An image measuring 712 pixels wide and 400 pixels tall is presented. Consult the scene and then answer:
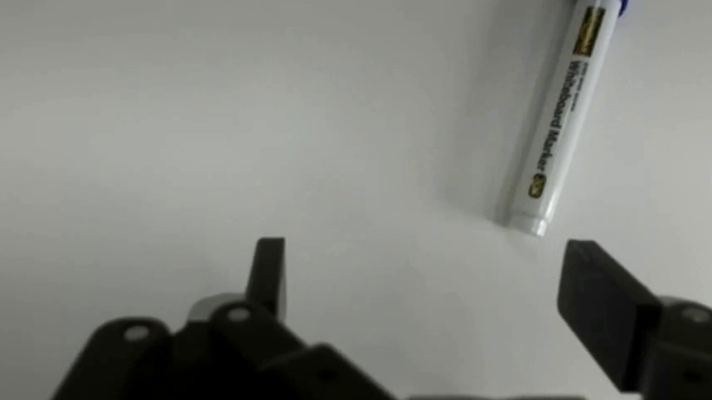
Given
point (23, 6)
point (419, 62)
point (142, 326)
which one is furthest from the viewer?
point (419, 62)

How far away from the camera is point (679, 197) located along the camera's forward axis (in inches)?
9.96

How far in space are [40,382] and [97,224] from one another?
0.055 metres

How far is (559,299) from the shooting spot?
171 millimetres

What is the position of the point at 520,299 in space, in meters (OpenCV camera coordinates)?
(0.062, 0.038, 0.236)

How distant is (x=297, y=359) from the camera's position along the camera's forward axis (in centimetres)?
9.7

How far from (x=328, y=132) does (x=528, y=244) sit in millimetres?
88

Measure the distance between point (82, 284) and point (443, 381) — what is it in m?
0.133

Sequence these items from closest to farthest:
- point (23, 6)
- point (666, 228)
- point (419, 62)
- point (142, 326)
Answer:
1. point (142, 326)
2. point (23, 6)
3. point (419, 62)
4. point (666, 228)

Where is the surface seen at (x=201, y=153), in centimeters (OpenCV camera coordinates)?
(-5.3, -1.6, 20.7)

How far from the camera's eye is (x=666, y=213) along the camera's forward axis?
25.2 cm

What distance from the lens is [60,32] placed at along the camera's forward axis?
0.644 feet

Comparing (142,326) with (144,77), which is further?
(144,77)

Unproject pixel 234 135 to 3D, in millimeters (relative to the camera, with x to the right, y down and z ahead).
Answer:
(-42, -23, 210)

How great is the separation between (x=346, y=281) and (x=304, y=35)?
0.090 m

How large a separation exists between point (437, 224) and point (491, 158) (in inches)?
1.30

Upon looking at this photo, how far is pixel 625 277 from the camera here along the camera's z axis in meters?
0.141

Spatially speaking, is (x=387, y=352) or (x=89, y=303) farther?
(x=387, y=352)

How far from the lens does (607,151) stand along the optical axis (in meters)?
0.245

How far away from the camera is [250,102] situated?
0.211 m

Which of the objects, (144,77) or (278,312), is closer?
(278,312)

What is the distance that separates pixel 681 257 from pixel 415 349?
4.58 inches

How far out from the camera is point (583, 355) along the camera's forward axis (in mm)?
243
